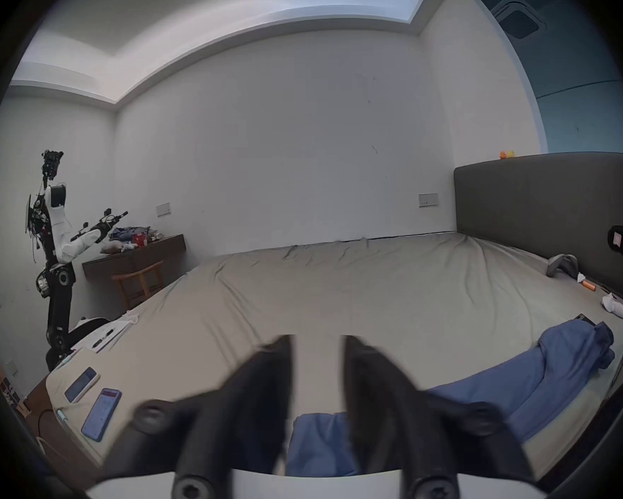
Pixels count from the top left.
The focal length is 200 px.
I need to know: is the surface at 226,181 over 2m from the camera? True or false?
False
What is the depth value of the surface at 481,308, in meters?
0.42m
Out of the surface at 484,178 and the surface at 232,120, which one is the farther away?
The surface at 232,120
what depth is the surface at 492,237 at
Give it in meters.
0.92m
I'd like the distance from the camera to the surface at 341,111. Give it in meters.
1.22m
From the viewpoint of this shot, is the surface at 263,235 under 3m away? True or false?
True
